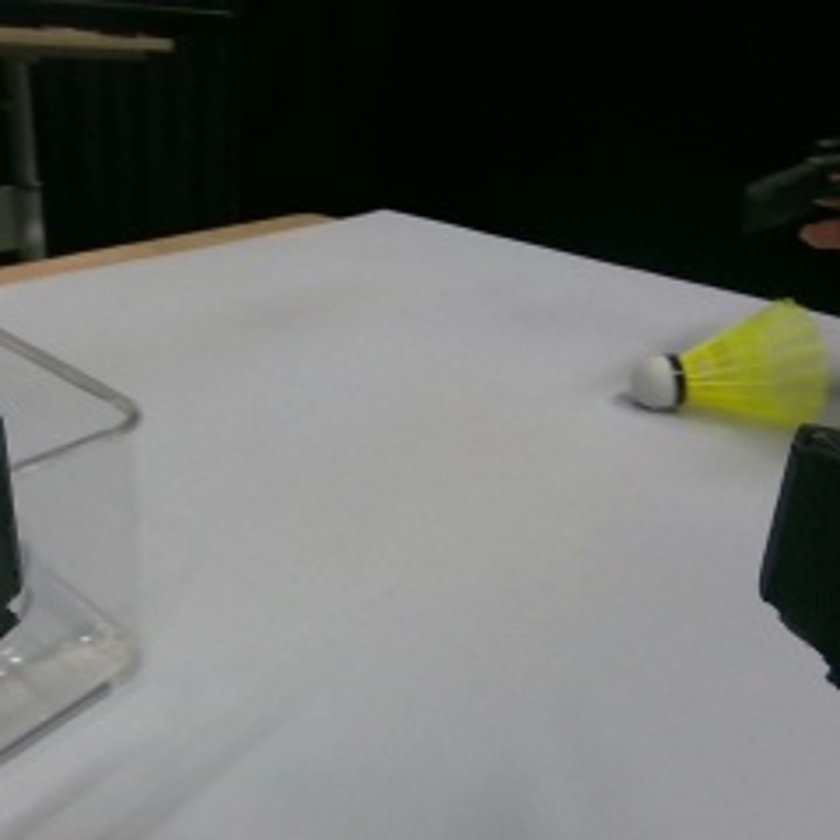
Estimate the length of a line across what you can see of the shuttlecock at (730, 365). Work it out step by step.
True span ≈ 9.0 cm
Edges: (635, 365), (827, 365)
Apparent span = 827 − 635 = 192 px
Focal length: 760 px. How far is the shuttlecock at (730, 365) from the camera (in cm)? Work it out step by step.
Distance from the camera = focal length × true span / apparent span = 760 × 9.0 / 192 = 35.6 cm
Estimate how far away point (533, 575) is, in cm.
26.2
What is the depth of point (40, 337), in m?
0.407
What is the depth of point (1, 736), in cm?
18.3
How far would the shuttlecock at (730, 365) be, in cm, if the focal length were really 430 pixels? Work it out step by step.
Distance from the camera = focal length × true span / apparent span = 430 × 9.0 / 192 = 20.2 cm
